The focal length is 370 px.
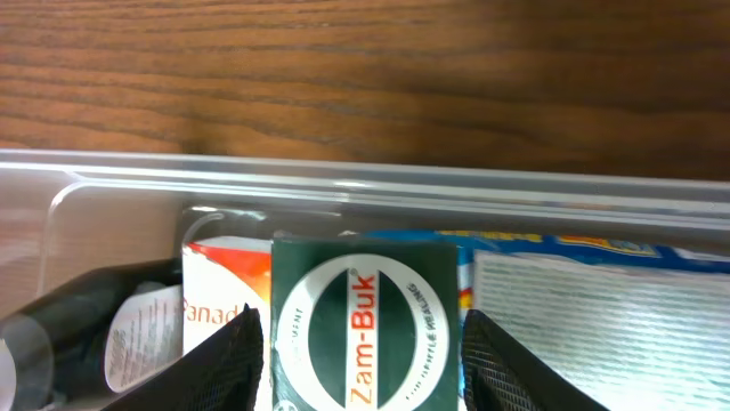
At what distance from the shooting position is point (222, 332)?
0.078 metres

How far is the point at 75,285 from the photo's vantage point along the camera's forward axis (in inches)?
5.15

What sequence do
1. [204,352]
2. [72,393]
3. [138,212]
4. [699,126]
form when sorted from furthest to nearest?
[138,212]
[699,126]
[72,393]
[204,352]

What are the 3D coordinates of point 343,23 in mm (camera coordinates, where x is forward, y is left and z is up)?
(191, 9, 94)

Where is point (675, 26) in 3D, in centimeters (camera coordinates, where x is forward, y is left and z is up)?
(16.2, -13.9, 7.8)

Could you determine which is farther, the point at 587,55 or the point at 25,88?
the point at 25,88

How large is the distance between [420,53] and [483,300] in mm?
124

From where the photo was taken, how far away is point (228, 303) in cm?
15.2

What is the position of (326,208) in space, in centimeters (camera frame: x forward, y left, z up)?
(18.4, 1.7, -0.2)

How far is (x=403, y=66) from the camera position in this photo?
0.184m

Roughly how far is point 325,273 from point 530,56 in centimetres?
13.9

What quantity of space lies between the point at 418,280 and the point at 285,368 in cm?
5.3

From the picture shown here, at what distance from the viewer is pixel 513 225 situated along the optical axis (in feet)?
0.545

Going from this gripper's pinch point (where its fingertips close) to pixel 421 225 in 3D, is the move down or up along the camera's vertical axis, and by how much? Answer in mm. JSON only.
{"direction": "up", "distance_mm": 25}

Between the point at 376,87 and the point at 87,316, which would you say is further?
the point at 376,87

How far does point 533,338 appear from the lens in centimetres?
11.3

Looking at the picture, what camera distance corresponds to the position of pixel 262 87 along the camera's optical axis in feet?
0.649

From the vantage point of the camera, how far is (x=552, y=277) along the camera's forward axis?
4.51 inches

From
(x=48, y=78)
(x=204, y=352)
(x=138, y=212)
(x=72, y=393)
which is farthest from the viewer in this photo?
(x=48, y=78)

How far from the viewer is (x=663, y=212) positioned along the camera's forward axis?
0.155 metres

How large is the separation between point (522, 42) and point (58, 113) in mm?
266

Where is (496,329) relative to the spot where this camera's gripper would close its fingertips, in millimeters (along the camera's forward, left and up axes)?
(-14, -30, 7)

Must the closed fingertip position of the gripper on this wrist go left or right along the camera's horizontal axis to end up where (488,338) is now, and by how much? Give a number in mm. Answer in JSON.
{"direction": "right", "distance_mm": 27}

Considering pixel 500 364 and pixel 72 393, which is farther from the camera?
pixel 72 393

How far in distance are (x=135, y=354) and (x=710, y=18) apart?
27.4 cm

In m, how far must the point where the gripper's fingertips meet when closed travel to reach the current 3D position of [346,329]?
0.028

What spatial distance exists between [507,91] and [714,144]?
88 mm
